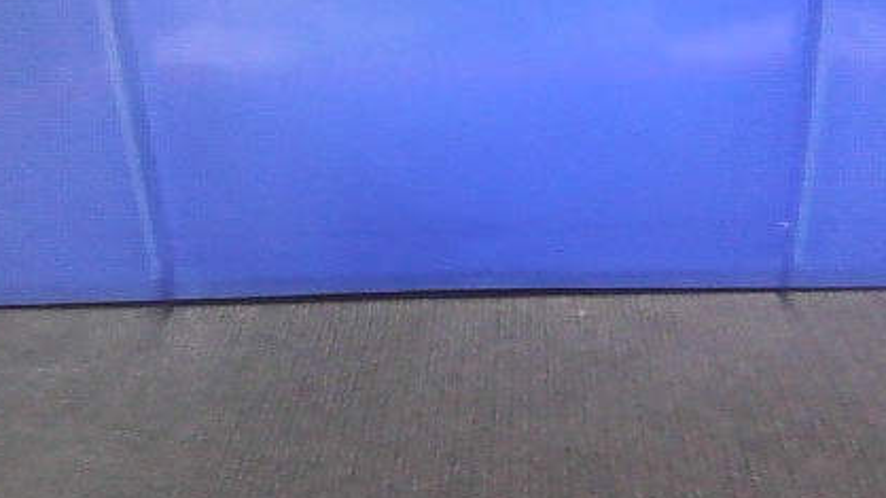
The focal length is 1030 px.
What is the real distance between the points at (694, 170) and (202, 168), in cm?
14.6
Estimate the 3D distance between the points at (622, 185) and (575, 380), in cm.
5.8
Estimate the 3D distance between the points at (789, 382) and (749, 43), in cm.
9.5
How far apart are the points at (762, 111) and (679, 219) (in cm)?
4.2
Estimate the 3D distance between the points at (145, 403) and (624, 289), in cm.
14.4
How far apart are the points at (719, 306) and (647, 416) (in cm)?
5.9
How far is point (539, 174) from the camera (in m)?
0.31
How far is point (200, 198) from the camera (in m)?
0.31
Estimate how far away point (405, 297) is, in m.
0.33
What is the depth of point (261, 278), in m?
0.33
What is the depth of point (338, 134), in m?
0.30
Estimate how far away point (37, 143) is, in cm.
30.8
